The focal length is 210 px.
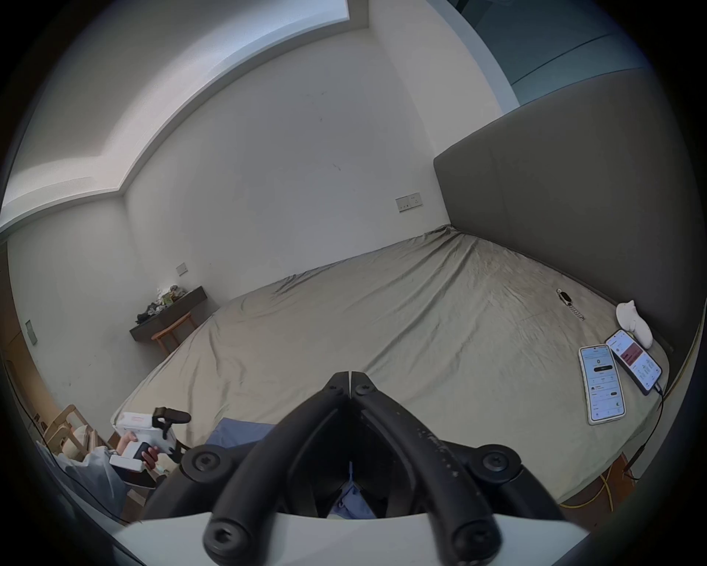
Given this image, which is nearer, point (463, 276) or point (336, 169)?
point (463, 276)

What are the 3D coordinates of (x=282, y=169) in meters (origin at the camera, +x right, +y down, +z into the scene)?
(-0.519, -0.829, 1.321)

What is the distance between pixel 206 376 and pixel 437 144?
1.75m

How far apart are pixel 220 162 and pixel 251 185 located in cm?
39.2

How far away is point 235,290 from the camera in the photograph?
1.71 meters

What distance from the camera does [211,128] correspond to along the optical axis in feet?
3.84

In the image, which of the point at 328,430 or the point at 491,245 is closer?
the point at 328,430

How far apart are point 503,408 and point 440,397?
114mm

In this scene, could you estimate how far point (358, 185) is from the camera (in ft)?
4.41

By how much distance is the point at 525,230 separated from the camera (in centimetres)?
54.2

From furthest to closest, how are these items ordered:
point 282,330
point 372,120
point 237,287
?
point 237,287 > point 372,120 > point 282,330

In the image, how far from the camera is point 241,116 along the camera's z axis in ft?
3.78

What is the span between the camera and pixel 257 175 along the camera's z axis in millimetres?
1341

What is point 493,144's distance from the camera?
0.51 metres

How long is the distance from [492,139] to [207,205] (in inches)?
77.85

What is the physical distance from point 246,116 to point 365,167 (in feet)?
3.51

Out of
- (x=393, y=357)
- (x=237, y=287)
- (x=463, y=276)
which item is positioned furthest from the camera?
(x=237, y=287)

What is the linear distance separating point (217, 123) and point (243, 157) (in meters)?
0.48

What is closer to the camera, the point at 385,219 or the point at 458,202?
the point at 458,202

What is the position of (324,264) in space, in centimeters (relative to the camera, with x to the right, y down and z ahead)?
(-22.5, -14.7, 157.1)

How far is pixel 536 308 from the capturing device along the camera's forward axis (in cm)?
37.4

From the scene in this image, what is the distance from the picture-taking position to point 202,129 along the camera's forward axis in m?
1.17

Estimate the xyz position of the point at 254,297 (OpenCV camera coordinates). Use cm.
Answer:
(-75.3, 10.4, 146.5)
